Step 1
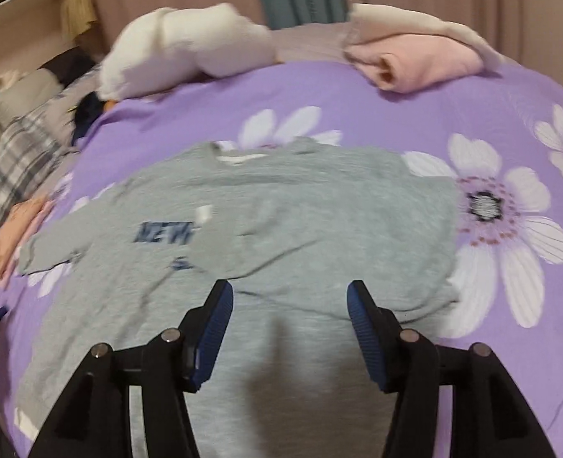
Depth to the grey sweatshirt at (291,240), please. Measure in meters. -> Around 0.222m.
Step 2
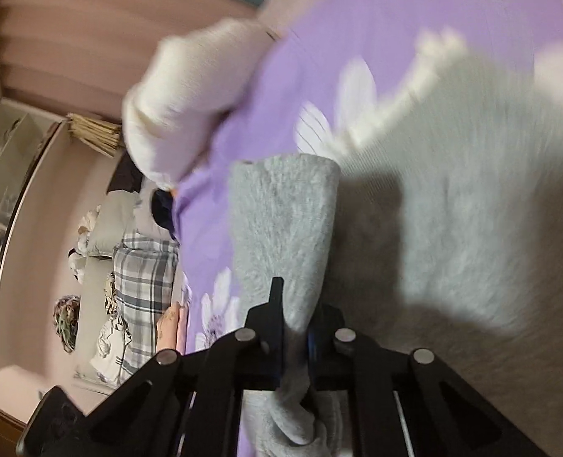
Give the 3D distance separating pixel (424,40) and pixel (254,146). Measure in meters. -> Around 0.287m.
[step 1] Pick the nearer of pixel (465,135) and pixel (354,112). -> Pixel (465,135).
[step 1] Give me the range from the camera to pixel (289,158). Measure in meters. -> Around 0.302m.
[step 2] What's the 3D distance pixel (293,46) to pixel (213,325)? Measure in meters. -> Around 0.464m.
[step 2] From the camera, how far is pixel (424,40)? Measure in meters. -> Around 0.137m.
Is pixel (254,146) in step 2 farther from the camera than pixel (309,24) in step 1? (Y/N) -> N.
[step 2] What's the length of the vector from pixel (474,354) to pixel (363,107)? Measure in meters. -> Around 0.208m.
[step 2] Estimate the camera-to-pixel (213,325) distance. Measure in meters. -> Around 0.428m.
